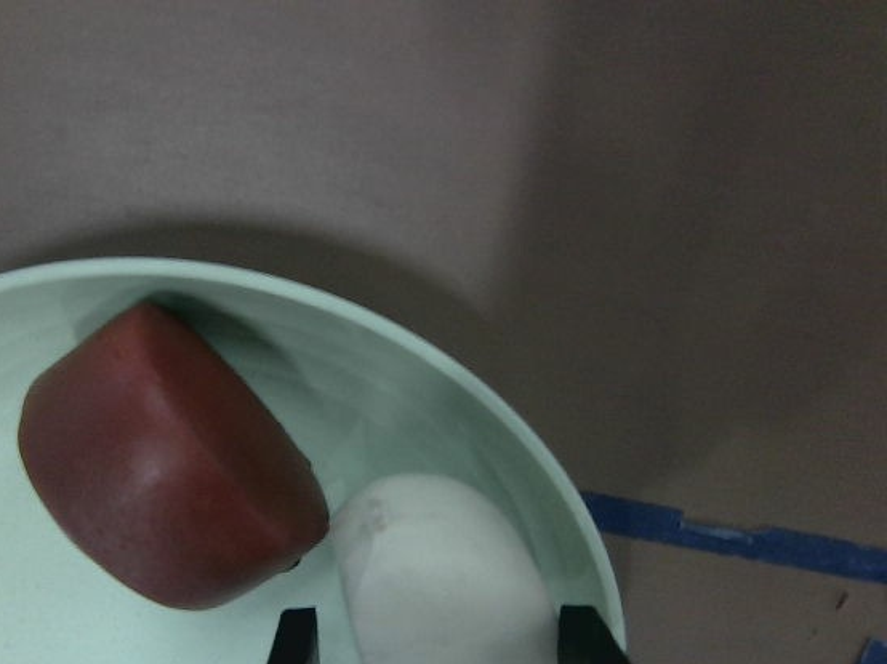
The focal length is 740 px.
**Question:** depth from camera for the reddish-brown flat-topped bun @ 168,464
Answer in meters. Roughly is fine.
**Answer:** About 0.13 meters.

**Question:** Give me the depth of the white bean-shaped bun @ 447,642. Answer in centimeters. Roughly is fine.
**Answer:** I'd say 15 centimeters.

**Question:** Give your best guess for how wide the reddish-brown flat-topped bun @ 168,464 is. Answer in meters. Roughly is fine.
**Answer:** My estimate is 0.06 meters.

